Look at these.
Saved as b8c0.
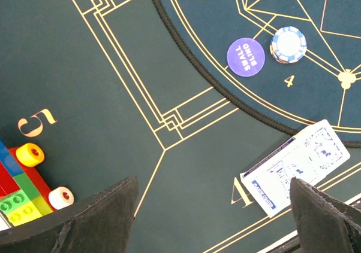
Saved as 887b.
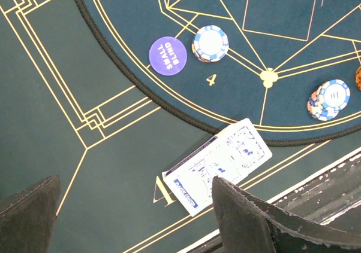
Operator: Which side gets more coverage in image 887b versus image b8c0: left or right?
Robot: right
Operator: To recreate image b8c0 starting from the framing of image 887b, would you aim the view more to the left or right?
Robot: left
